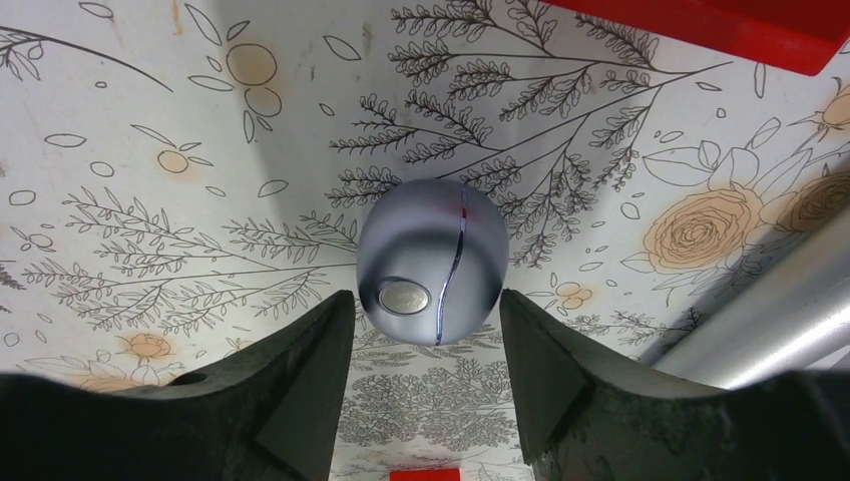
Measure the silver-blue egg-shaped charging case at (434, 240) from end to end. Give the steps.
Physical size ≈ 5.4 cm
Endpoints: (423, 344), (441, 179)
Size in the image = √((441 − 423)² + (344 − 179)²) = 166 px
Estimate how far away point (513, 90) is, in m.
0.12
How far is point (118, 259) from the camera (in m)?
0.16
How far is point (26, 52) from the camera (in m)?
0.11
